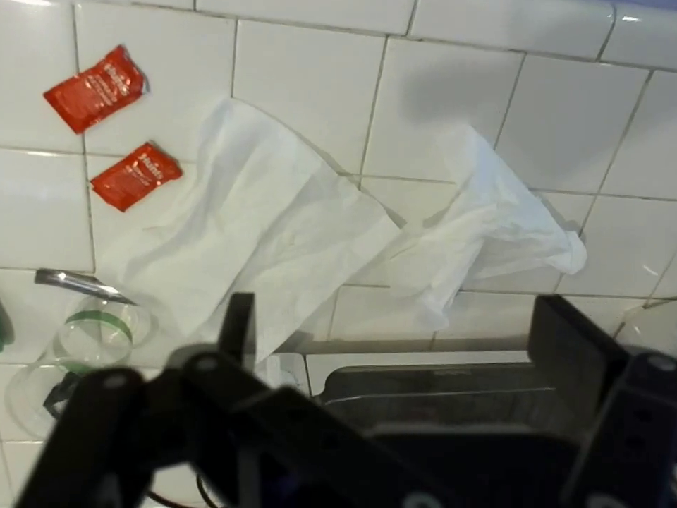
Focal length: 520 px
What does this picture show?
A black gripper hangs over a white tiled surface with two crumpled white tissues, small red packets, a clear object with a green band and a dark tray-like container.
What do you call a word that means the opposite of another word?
An antonym
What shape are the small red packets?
They are roughly rectangular.
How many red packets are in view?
Two packets
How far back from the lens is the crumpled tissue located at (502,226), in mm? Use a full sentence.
The crumpled tissue located at (502,226) appears at a camera distance of 448 mm.
